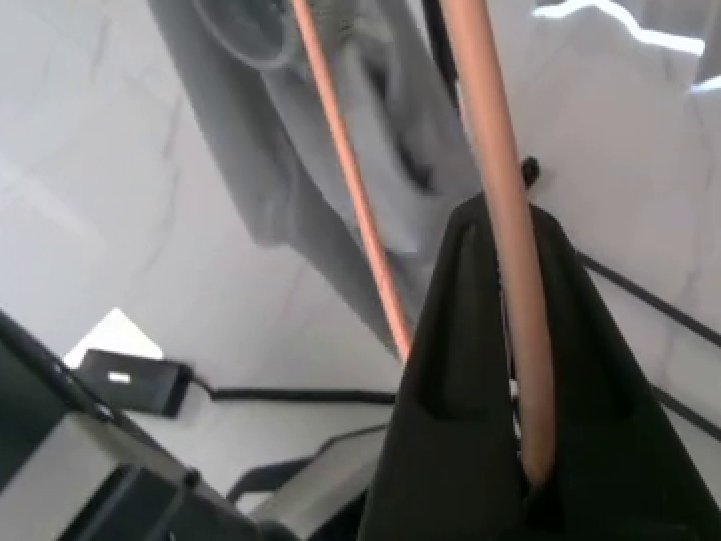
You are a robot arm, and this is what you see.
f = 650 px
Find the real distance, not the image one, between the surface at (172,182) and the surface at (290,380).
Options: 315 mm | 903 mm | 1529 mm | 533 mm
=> 533 mm
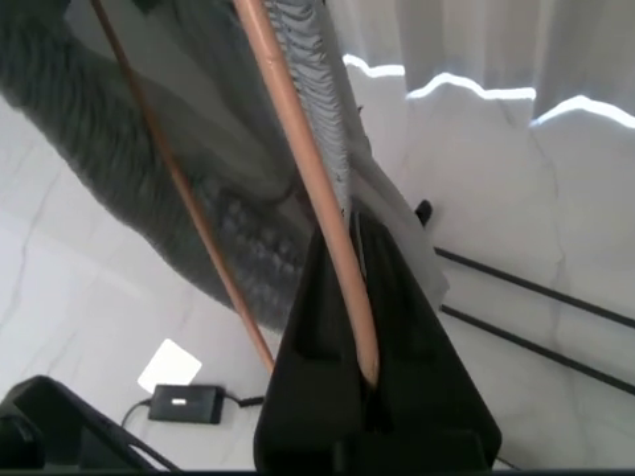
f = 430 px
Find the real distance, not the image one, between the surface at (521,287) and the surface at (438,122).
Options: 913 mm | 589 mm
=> 589 mm
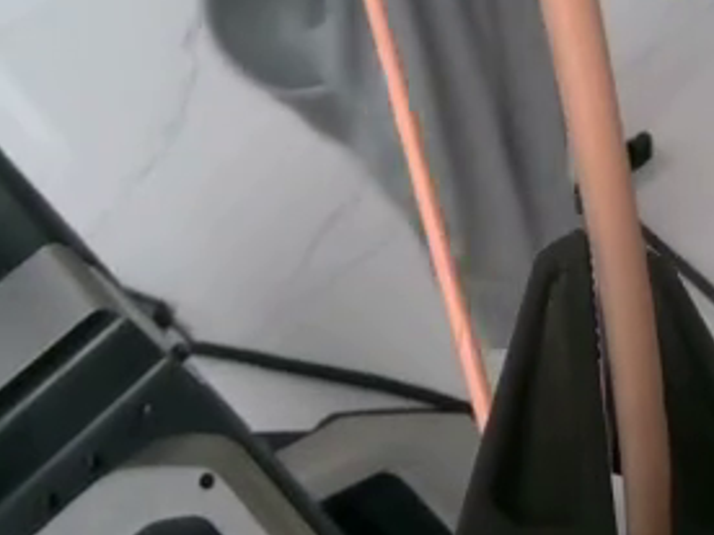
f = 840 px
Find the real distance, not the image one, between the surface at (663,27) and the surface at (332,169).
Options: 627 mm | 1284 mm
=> 627 mm
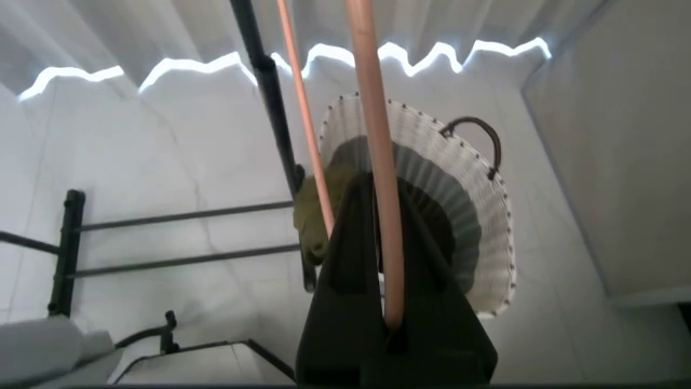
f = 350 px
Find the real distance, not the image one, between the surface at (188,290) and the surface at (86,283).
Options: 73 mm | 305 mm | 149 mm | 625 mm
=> 305 mm
